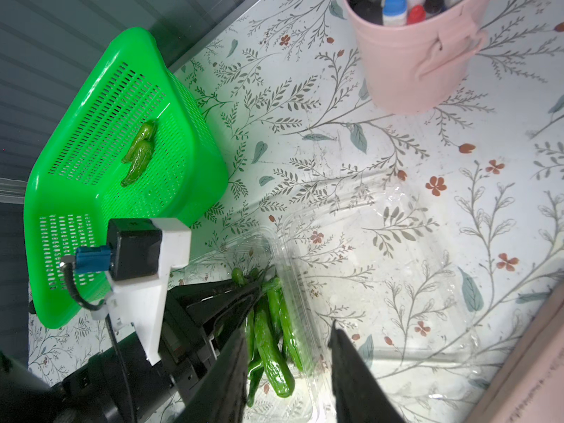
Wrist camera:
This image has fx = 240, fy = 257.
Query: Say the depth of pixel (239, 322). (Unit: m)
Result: 0.243m
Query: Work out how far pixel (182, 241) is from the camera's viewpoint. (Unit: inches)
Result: 6.7in
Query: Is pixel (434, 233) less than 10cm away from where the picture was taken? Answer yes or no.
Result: no
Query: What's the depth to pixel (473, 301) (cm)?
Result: 20.2cm
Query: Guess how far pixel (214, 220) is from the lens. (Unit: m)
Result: 0.352m
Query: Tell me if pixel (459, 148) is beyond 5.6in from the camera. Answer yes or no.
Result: yes
